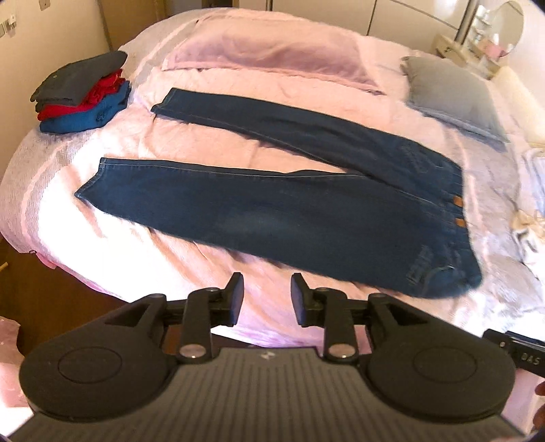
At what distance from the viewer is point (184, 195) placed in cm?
44.7

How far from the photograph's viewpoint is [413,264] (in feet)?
1.380

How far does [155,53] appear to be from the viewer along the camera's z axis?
727 mm

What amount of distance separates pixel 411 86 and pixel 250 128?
0.642 metres

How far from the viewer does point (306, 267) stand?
1.317 feet

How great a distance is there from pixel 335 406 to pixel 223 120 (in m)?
0.627

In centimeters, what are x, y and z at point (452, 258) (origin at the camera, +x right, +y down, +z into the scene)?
(38.1, 8.2, 42.5)

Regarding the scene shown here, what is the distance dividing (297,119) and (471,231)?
0.524m

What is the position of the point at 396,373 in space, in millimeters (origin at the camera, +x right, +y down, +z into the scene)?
(31, 38, 48)

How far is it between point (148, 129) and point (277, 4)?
1846mm

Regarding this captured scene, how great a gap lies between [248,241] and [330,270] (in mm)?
144

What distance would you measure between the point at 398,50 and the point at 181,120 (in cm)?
115.3

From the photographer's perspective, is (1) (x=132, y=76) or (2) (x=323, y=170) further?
(1) (x=132, y=76)

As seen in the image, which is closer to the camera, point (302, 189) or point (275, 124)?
point (302, 189)

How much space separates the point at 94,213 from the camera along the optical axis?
1.350 ft

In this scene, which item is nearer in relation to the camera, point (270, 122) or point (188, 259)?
point (188, 259)

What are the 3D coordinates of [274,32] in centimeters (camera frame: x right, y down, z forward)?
(1.1, -66.6, 71.0)

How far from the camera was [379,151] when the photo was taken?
0.560 meters

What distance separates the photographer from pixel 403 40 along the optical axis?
4.974 ft

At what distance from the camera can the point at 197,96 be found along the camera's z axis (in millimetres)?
630

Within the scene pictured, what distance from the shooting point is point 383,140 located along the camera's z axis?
58.0 cm
